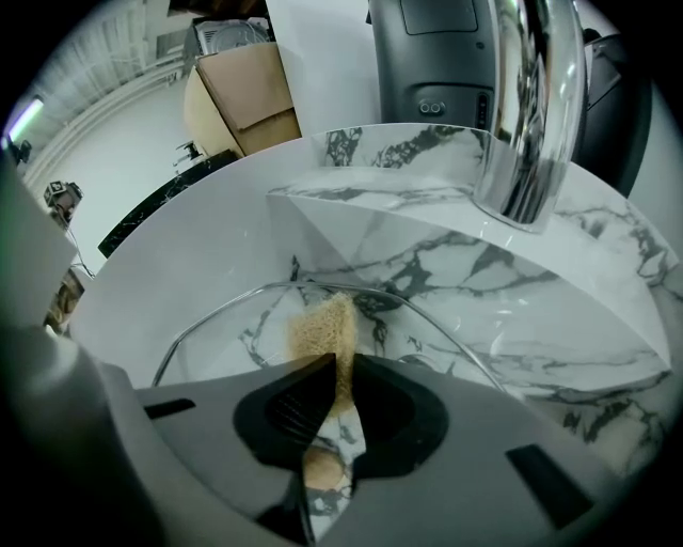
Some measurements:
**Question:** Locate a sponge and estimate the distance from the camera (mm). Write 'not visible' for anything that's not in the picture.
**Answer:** column 323, row 326, 117 mm

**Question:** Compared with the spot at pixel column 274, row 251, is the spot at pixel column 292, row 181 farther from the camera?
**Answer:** No.

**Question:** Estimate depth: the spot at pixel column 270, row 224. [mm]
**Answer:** 166

